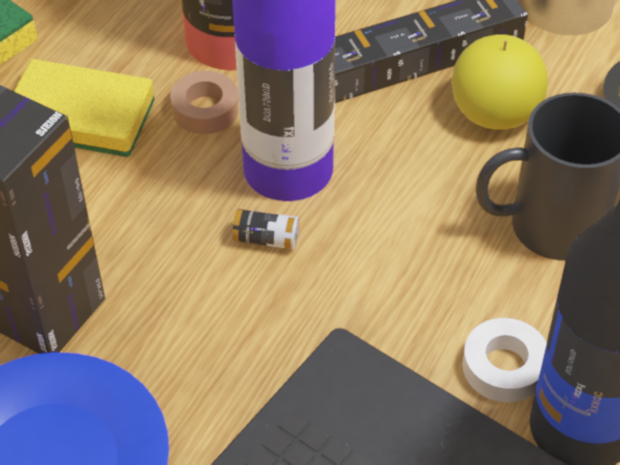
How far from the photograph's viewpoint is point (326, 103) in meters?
1.06

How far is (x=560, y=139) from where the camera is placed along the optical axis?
1.08 meters

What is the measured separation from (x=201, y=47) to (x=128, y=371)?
33.2 centimetres

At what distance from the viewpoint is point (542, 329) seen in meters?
1.04

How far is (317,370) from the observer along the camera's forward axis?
1.01 meters

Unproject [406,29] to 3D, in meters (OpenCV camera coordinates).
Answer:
(0.085, -0.178, 1.198)

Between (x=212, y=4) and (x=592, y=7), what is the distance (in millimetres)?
342

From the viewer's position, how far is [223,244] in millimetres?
1097

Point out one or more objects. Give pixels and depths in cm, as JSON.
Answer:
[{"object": "battery", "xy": [265, 229], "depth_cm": 107.7}, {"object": "box", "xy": [418, 44], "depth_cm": 118.7}]

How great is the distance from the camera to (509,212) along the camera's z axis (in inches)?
42.52

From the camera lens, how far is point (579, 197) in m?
1.02

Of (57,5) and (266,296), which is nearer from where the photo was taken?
(266,296)

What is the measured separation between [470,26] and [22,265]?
474mm

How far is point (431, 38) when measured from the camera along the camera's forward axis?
3.908 feet

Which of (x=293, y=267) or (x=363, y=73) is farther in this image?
(x=363, y=73)

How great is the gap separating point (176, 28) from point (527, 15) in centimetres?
31.9

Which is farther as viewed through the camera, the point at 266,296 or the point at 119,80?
the point at 119,80

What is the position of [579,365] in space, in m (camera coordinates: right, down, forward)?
(0.173, 0.085, 0.875)
